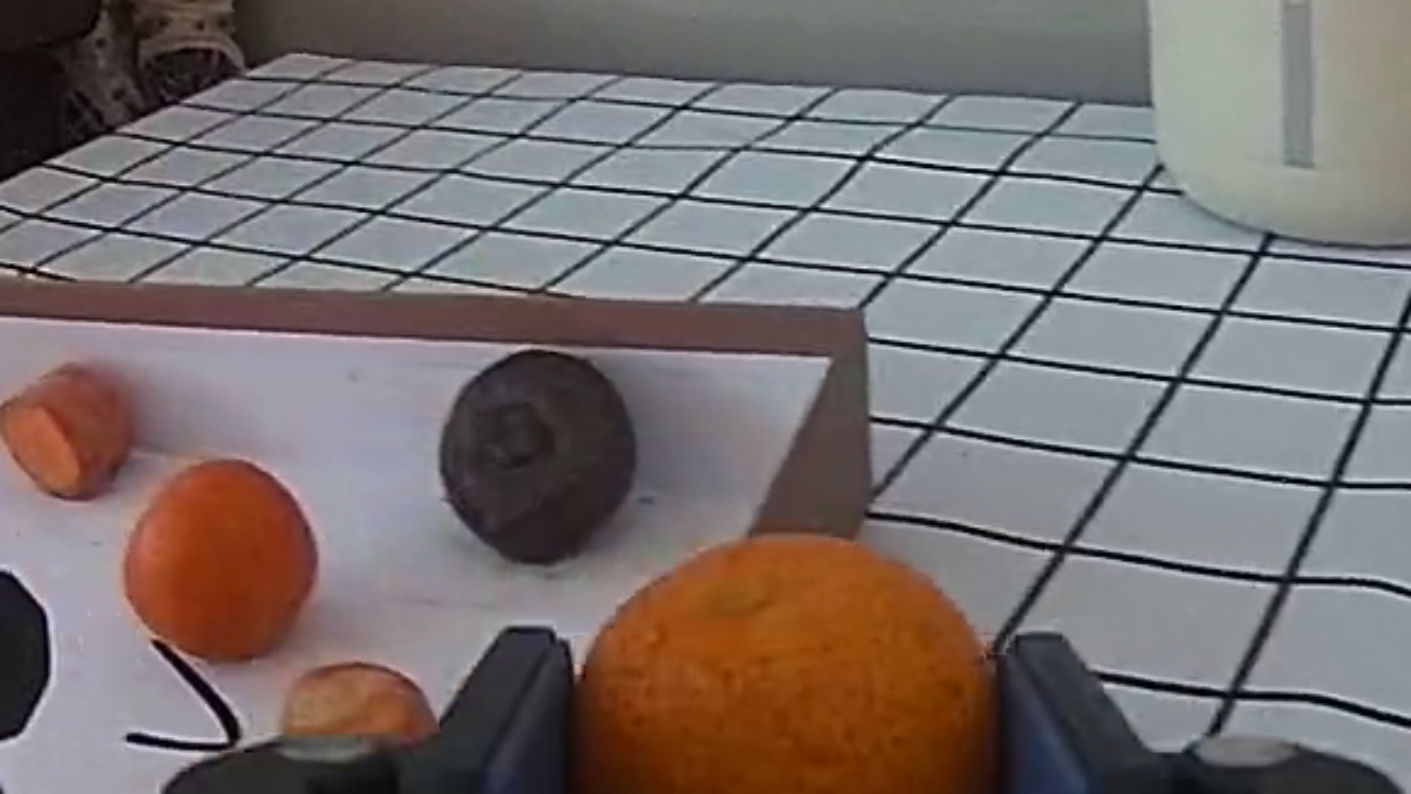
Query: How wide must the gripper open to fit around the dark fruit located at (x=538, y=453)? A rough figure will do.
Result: Probably around 0.04 metres.
